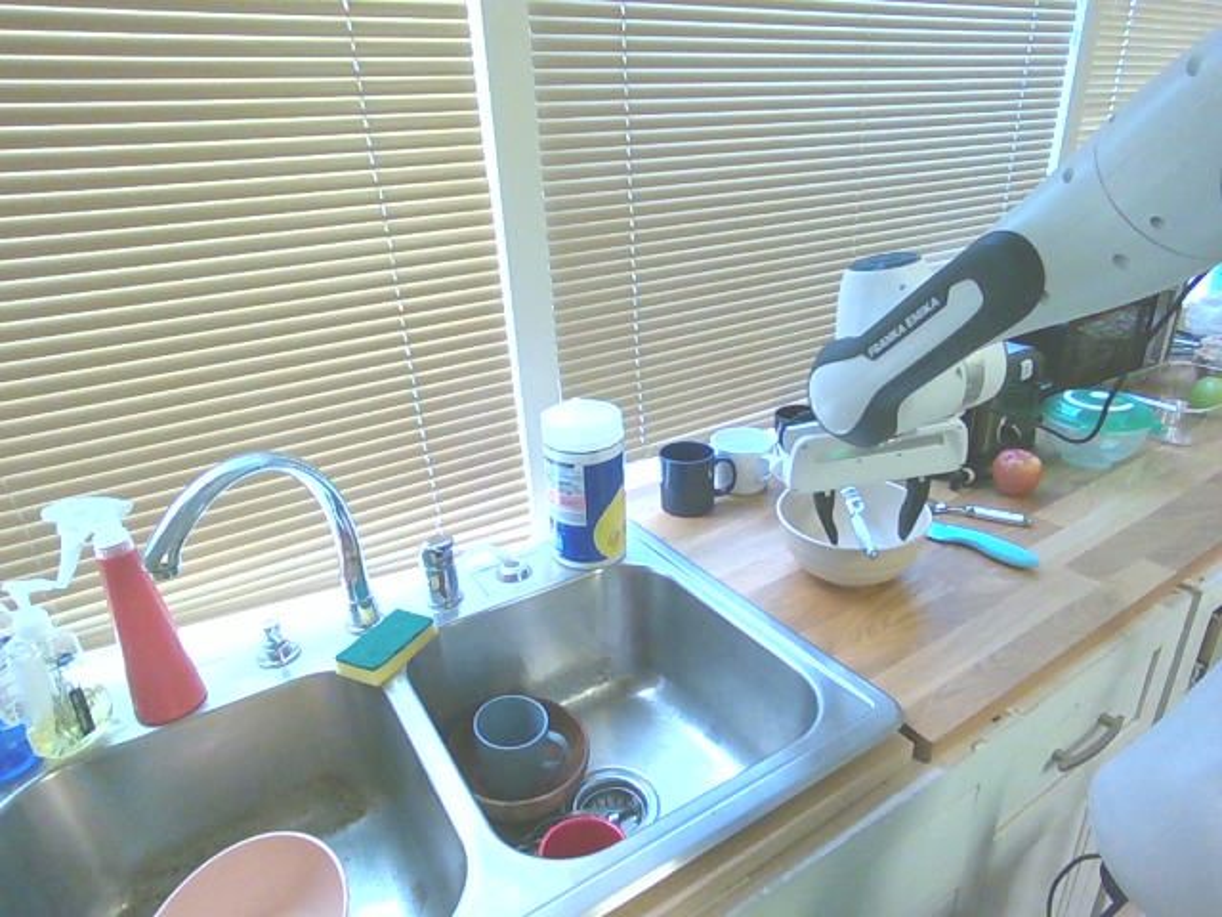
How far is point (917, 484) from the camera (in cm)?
85.2
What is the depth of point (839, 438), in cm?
66.5
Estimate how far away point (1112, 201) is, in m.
0.439
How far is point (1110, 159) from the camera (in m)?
0.438
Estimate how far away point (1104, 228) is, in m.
0.448
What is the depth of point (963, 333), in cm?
52.4
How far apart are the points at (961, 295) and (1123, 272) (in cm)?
9.3
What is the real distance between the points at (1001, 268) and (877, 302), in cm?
22.0
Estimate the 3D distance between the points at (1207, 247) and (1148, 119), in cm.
8.0
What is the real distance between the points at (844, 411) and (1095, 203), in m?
0.239
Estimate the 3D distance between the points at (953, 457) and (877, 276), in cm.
24.7
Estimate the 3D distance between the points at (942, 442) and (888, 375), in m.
0.270
